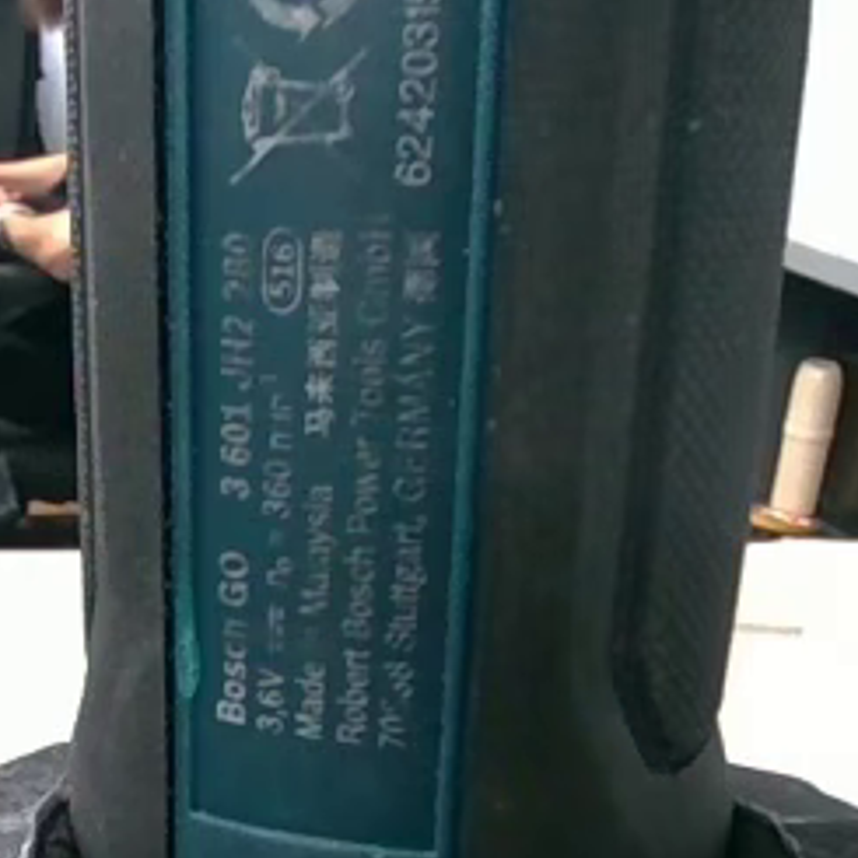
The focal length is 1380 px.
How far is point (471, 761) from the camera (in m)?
0.065
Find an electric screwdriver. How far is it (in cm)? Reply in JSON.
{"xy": [443, 131], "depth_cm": 5.8}
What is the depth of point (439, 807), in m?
0.066
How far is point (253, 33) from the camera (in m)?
0.059
